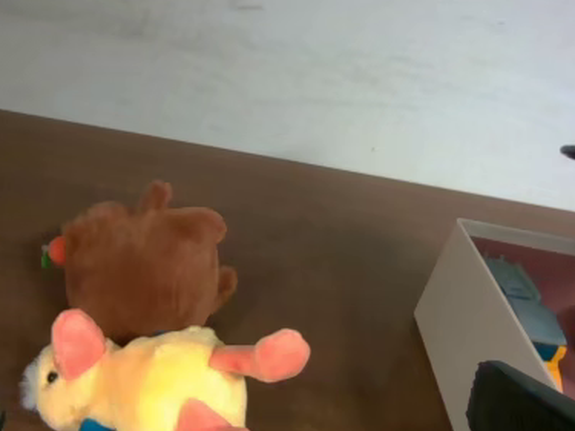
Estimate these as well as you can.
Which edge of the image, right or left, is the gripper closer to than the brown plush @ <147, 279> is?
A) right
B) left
A
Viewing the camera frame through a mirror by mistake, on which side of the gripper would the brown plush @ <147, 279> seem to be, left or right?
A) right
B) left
A
